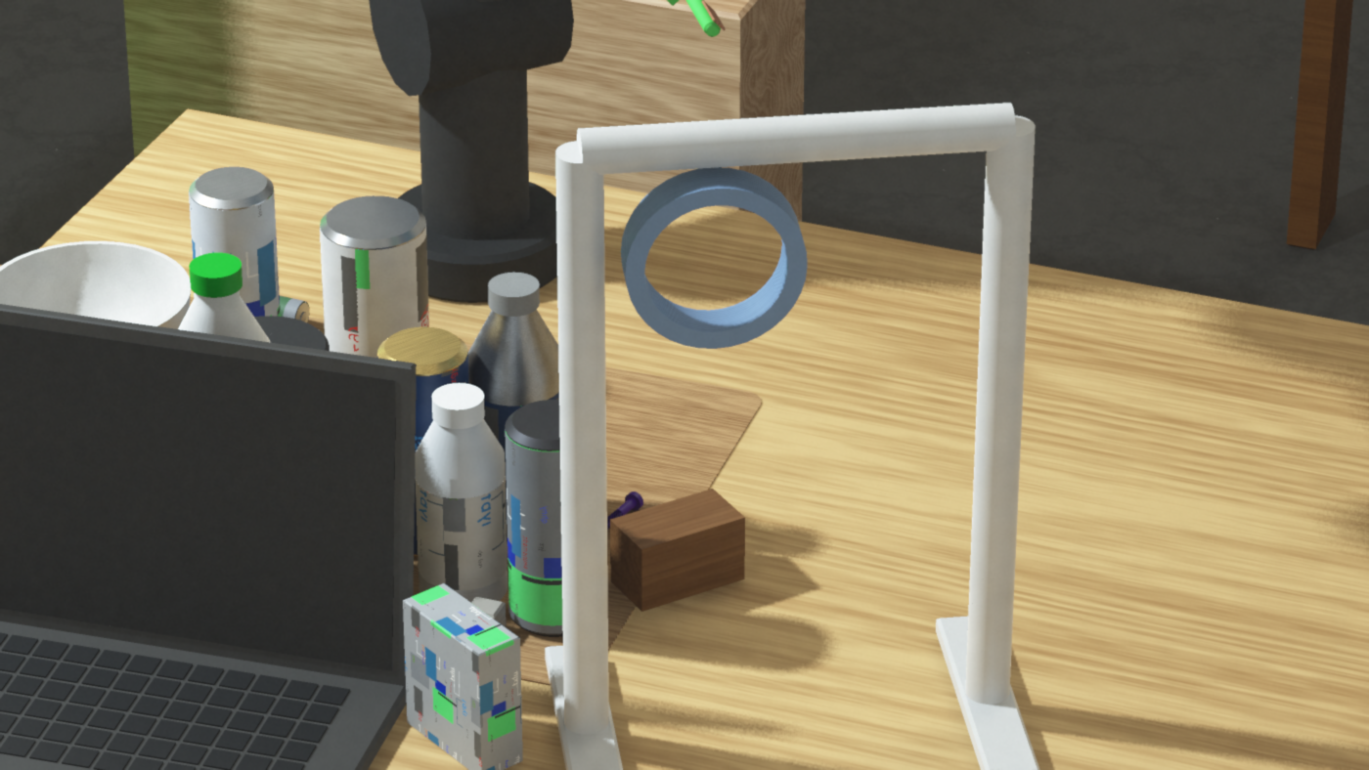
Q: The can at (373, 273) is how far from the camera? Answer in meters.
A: 2.81
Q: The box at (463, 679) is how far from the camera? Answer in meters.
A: 2.50
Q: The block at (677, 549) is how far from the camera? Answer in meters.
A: 2.66
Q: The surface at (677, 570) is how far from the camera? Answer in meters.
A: 2.67
